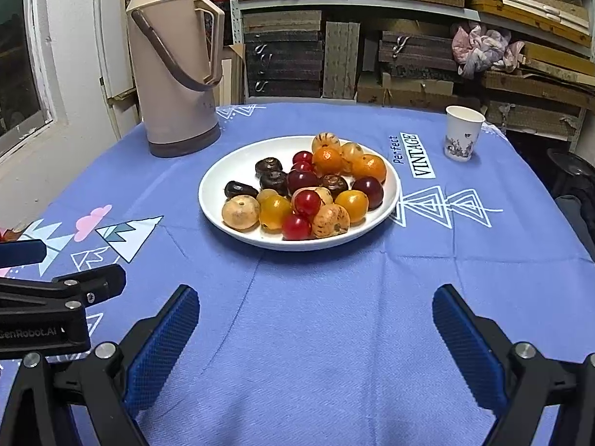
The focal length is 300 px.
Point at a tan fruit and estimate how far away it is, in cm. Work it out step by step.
Location: (331, 222)
Opposite edges: (312, 223), (349, 217)
Size in the image = √((349 - 312)² + (223 - 217)²) = 37 px
True size ≈ 3.9 cm
Distance = focal length × true size / size in the image = 300 × 3.9 / 37 = 31.6 cm
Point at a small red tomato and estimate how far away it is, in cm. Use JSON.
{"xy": [296, 227], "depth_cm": 30.8}
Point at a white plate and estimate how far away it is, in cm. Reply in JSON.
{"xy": [236, 165], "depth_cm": 44.1}
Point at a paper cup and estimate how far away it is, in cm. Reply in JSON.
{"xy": [463, 122], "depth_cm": 44.3}
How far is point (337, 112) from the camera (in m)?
0.664
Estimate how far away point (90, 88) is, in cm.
112.4
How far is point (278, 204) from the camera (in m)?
0.326
